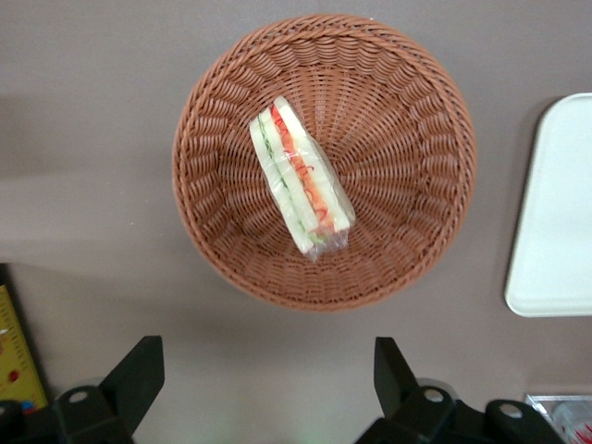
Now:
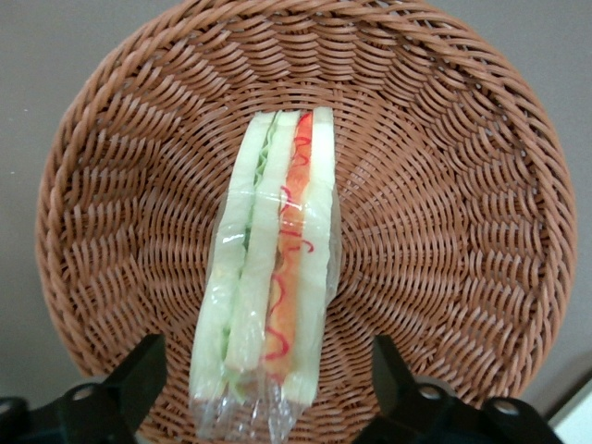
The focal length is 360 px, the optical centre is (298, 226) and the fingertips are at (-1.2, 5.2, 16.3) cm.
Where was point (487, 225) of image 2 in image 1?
[424, 121]
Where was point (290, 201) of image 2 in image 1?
[291, 154]
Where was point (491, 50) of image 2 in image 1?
[387, 27]
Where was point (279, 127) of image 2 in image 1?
[264, 122]
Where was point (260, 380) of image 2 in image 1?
[323, 229]
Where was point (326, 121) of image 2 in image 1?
[284, 104]
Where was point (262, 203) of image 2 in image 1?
[280, 164]
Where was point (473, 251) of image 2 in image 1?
[423, 140]
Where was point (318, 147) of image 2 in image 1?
[287, 119]
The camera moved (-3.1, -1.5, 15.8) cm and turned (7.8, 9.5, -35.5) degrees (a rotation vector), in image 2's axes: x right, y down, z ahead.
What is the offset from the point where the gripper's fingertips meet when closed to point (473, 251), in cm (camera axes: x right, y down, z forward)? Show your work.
Match in image 1: (423, 140)
Lens distortion: small
With the camera's turn undone = (423, 140) rotated by (-7.8, -9.5, 35.5) degrees = (372, 256)
Disparity in x = 372 − 473 = -101 px
Pixels from centre = 372 − 298 = 74 px
Depth = (focal length × move right − pixels from centre × move ahead) / disparity = (360 × (-3.1) − 74 × 15.8) / (-101) = (-1116 − 1169.2) / (-101) = -2285.2 / (-101) = 22.6 cm
Right of the camera = (x − centre x) × depth / focal length = (473 − 298) × 22.6 / 360 = 11.0 cm
Down from the camera = (y − centre y) × depth / focal length = (251 − 226) × 22.6 / 360 = 1.6 cm
Offset = (right, down, depth) − fingertips = (11.0, 1.6, 22.6) − (-1.2, 5.2, 16.3) = (12.2, -3.6, 6.3) cm
Between the fingers? no
